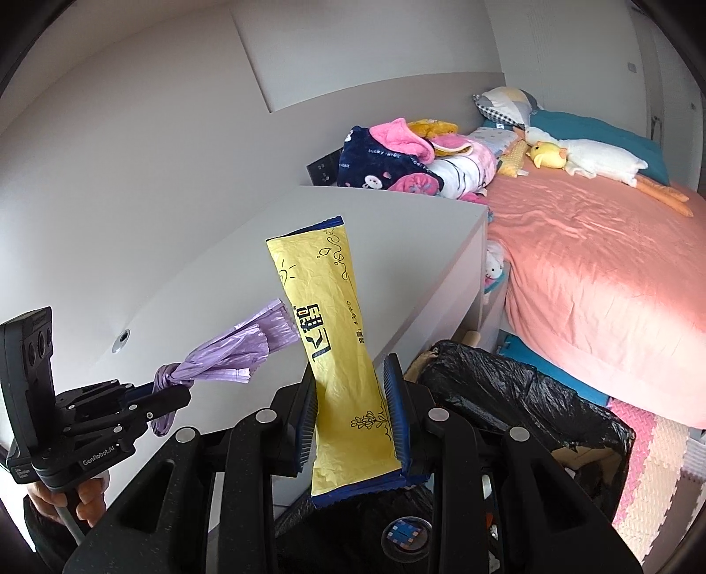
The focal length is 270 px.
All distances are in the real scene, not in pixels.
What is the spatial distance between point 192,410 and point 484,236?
46.9 centimetres

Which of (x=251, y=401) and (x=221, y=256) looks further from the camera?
(x=221, y=256)

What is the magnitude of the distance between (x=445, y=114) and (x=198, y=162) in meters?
1.130

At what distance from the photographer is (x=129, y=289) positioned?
41.9 cm

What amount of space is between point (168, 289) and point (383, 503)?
0.572 metres

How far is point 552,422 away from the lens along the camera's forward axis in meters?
0.236

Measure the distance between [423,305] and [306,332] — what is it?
0.655 feet

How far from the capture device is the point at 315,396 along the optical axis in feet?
0.313

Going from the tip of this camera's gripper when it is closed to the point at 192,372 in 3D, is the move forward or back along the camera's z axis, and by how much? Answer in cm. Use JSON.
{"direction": "forward", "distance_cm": 4.3}

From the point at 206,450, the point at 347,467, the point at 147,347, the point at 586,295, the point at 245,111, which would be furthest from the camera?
the point at 586,295

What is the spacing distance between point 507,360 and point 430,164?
0.580 meters

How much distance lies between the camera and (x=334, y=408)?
9.4cm

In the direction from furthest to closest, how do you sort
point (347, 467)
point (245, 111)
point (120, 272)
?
point (245, 111) → point (120, 272) → point (347, 467)

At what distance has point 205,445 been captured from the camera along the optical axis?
0.065 m

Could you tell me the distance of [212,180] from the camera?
48.6 cm

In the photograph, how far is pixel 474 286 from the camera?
0.424 metres

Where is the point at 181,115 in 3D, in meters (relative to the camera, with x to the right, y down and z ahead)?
(-0.345, -0.366, 0.372)

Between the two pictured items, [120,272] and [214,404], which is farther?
[120,272]

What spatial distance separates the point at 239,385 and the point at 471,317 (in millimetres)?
447

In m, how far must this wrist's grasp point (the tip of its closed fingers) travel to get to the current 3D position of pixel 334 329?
0.033

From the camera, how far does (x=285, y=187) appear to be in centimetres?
62.4

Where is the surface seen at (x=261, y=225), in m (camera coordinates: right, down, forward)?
(-0.188, -0.148, 0.526)

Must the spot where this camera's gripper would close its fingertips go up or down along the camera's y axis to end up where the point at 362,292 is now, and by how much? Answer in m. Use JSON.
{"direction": "up", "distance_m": 0.042}

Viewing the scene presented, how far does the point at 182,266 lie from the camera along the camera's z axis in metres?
0.502

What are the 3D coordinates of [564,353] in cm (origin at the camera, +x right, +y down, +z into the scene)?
(68.9, 18.3, 67.6)

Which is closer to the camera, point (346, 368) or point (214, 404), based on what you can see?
point (346, 368)

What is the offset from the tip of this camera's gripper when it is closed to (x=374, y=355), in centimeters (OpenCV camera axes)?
(1.9, 1.6, 11.4)
